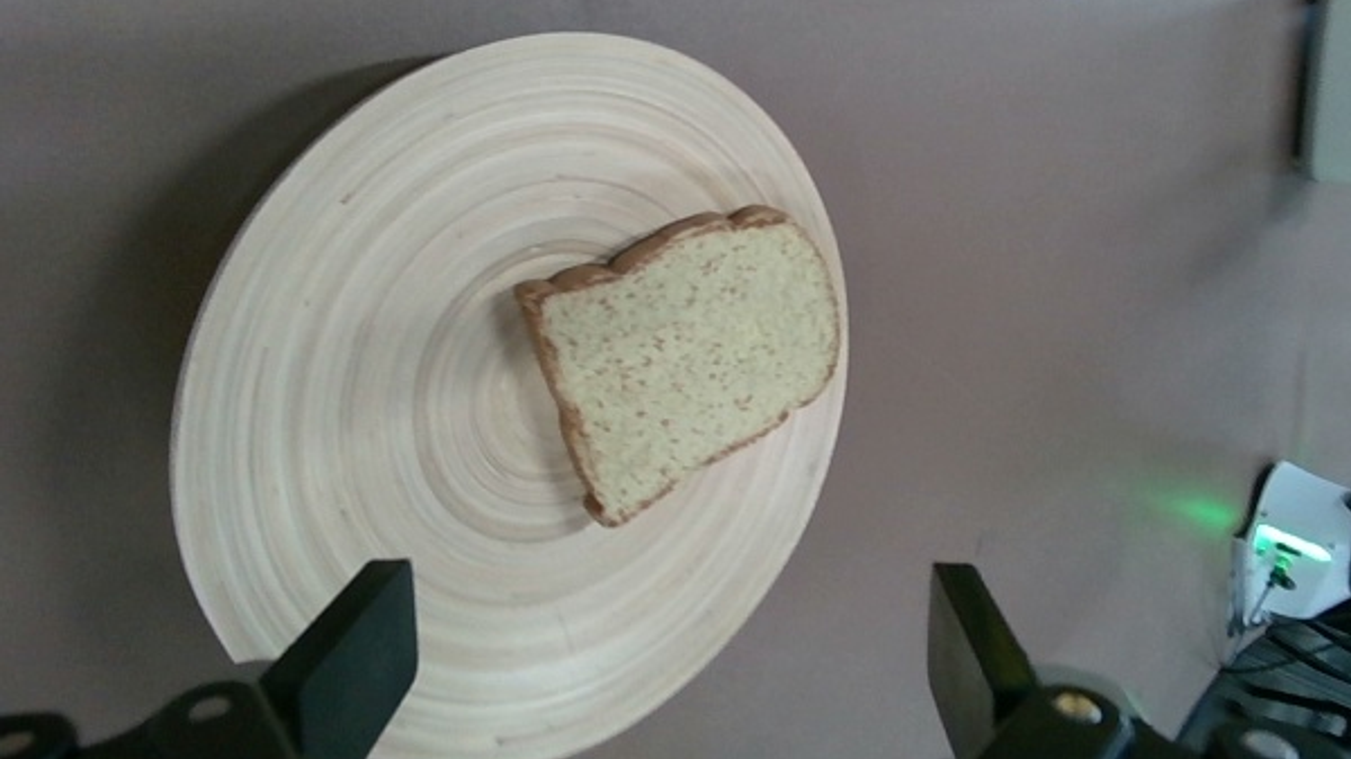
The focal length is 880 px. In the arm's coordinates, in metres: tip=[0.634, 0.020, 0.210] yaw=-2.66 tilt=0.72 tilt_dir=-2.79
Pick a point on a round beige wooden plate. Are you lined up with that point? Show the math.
Round beige wooden plate: pixel (368, 411)
Going straight down, the gripper lands at: (332, 392)
Error right in the image ≈ 0.013 m
Error up in the image ≈ -0.011 m
Image right, in the arm's axes = (cos(yaw), sin(yaw)) = (cos(-2.66), sin(-2.66)) = (-0.886, -0.463)
Image up, in the arm's axes = (-sin(yaw), cos(yaw)) = (0.463, -0.886)
Move = error right × image right + error up × image up = 0.013 × (-0.886, -0.463) + (-0.011) × (0.463, -0.886) = (-0.017, 0.004) m
Goal = tip + move = (0.634, 0.020) + (-0.017, 0.004) = (0.617, 0.024) m
Distance to move = √((-0.017)² + 0.004²) = 0.017 m
Lined up (within 0.02 m)? 0.017 < 0.02, so yes
